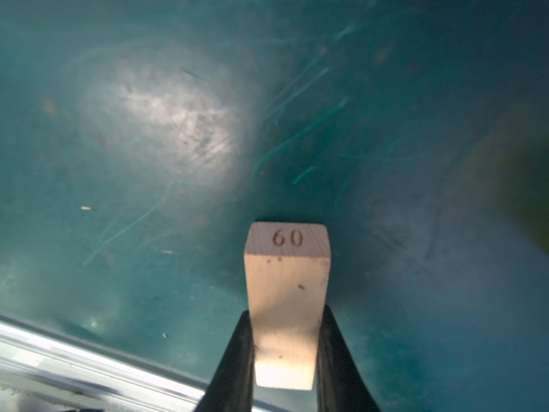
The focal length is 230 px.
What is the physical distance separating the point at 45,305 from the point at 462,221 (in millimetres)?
183

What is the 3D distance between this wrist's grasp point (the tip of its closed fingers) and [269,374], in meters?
0.019

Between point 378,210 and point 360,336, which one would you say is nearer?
point 378,210

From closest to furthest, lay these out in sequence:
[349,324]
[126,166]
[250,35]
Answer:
[250,35]
[126,166]
[349,324]

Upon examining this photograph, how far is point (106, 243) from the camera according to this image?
9.1cm

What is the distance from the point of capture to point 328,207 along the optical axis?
2.93 inches

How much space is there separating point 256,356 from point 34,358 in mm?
152

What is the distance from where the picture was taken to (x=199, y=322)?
0.115 metres

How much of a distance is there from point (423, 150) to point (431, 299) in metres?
0.061

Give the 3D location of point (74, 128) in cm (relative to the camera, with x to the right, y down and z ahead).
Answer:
(-5.9, -2.1, 6.7)

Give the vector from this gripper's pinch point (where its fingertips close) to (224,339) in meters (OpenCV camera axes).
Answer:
(-0.024, 0.018, 0.023)

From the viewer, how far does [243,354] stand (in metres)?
0.074

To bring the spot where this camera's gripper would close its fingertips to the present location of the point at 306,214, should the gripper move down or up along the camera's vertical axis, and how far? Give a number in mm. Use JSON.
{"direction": "up", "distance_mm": 41}

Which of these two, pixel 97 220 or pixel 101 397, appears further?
pixel 101 397

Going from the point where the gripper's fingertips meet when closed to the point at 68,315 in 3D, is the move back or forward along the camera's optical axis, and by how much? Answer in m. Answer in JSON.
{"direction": "forward", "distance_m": 0.024}

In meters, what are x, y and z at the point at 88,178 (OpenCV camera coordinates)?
(-0.061, -0.009, 0.076)

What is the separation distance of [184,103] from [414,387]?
16.8cm

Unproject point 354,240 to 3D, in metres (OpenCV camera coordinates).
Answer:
(0.028, 0.011, 0.080)

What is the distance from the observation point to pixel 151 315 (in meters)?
0.115

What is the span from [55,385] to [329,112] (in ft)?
0.777

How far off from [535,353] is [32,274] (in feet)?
0.740

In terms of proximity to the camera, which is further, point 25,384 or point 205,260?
point 25,384

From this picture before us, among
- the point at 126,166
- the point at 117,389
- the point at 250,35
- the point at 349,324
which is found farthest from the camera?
the point at 117,389

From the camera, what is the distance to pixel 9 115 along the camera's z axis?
6.7 centimetres

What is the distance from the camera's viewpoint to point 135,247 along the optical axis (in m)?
0.091

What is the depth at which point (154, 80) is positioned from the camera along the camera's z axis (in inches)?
2.29

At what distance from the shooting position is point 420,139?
61 millimetres
